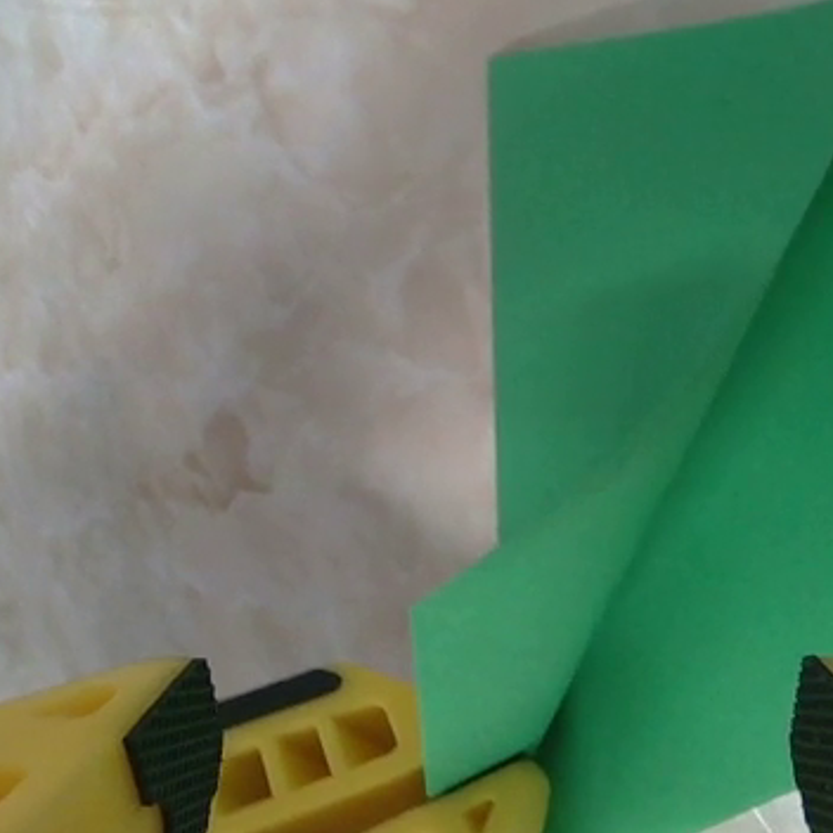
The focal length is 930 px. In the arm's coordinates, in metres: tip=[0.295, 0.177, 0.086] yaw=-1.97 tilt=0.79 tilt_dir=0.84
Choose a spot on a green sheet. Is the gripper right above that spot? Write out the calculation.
Green sheet: pixel (756, 211)
Where the gripper would land: (823, 504)
Error right in the image ≈ -0.013 m
Error up in the image ≈ 0.044 m
Image right, in the arm's axes = (cos(yaw), sin(yaw)) = (cos(-1.97), sin(-1.97)) = (-0.389, -0.921)
Image up, in the arm's axes = (-sin(yaw), cos(yaw)) = (0.921, -0.389)
Move = error right * image right + error up * image up = -0.013 * (-0.389, -0.921) + 0.044 * (0.921, -0.389) = (0.046, -0.005) m
New position = tip + move = (0.295, 0.177) + (0.046, -0.005) = (0.341, 0.172) m
Distance to move = sqrt(0.046^2 + (-0.005)^2) = 0.046 m
Lined up (within 0.02 m)? 0.046 >= 0.02, so no
